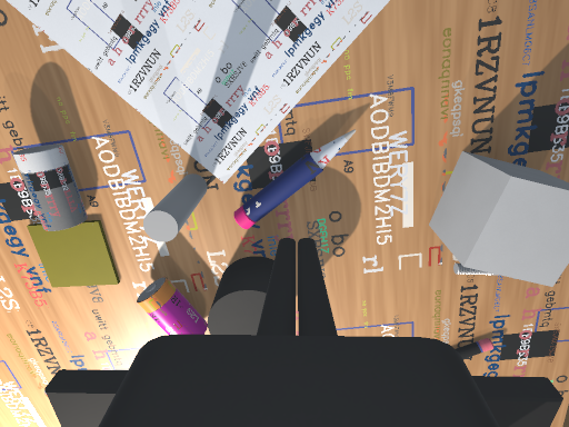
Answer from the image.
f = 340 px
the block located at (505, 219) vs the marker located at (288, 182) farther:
the marker
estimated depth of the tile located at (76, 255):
249 mm
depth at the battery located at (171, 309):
242 mm
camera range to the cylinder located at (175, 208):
176 mm
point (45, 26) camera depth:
193 mm
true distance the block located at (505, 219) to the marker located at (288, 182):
118 mm
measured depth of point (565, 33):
187 mm
